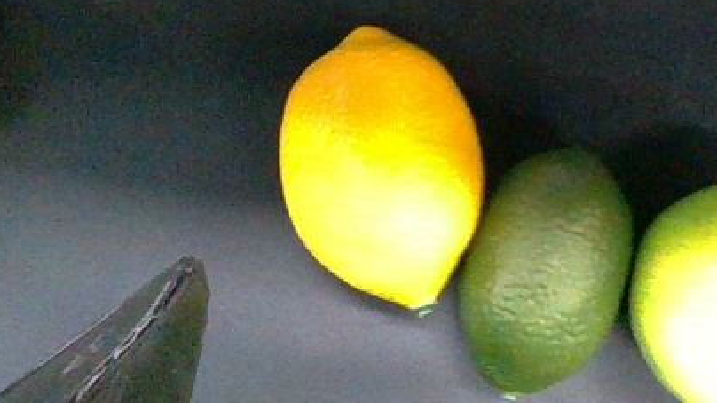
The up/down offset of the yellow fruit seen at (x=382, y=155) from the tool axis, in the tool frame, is 1.6 inches down.
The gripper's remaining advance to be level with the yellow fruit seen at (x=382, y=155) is 3.8 inches.
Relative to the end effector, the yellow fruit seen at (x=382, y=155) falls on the left.
